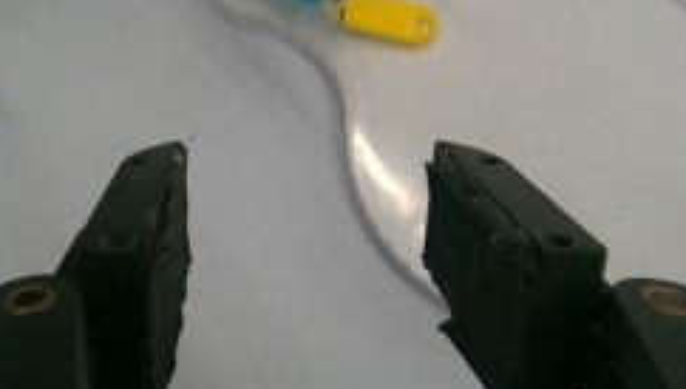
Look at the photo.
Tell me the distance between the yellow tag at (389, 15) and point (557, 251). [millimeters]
222 mm
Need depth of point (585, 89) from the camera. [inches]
10.8 in
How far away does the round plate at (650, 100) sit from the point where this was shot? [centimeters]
27.3 cm
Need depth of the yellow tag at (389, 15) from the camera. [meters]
0.279 m
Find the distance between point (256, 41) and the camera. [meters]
0.290 m
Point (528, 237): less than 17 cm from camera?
yes
